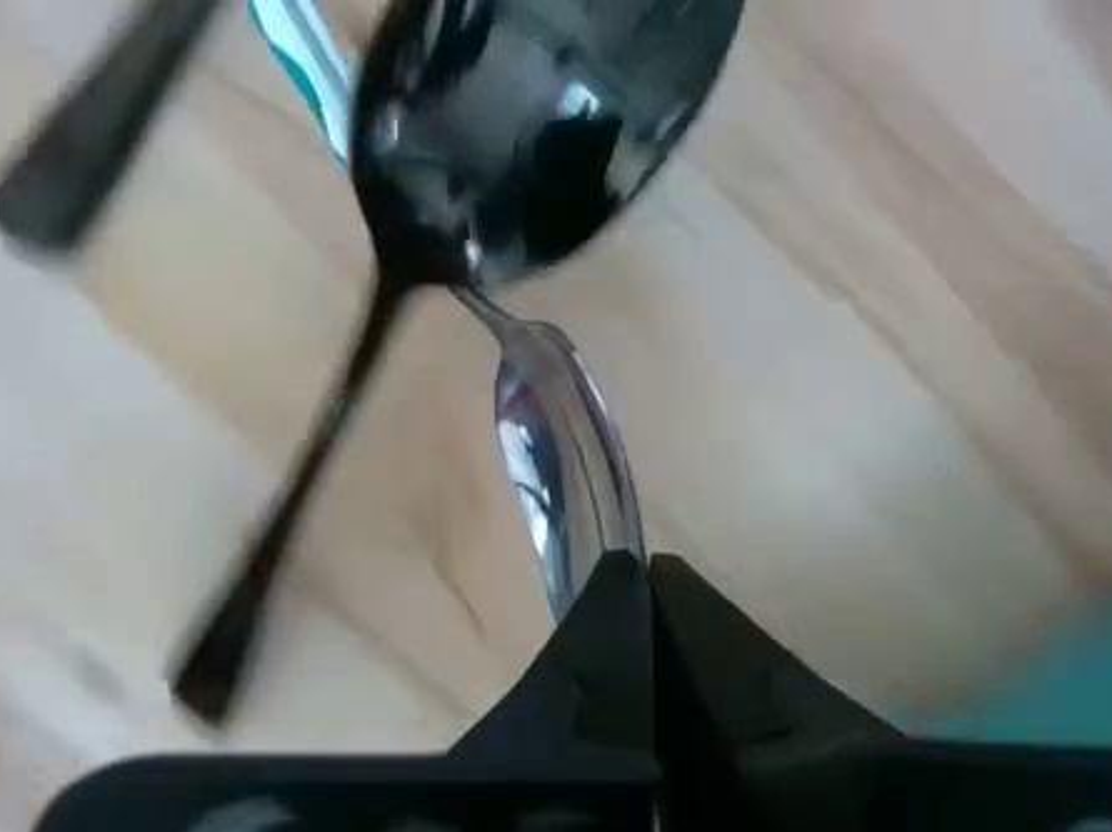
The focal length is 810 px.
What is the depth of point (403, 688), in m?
0.20
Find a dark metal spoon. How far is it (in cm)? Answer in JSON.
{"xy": [528, 101], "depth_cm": 12.2}
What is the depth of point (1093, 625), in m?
0.19
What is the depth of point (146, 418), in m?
0.18
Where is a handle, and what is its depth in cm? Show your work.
Location: (56, 186)
Edges: (72, 90), (141, 136)
Span in the image = √((141 - 72)² + (136 - 90)²) = 83 px
Physical span ≈ 1.5 cm
Depth = focal length × physical span / span in the image = 810 × 1.5 / 83 = 14.6 cm
